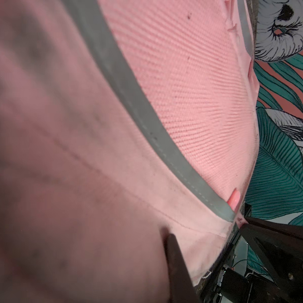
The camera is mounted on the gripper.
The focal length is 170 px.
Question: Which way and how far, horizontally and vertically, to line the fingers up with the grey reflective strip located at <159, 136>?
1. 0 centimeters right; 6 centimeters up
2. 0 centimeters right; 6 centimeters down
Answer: 1

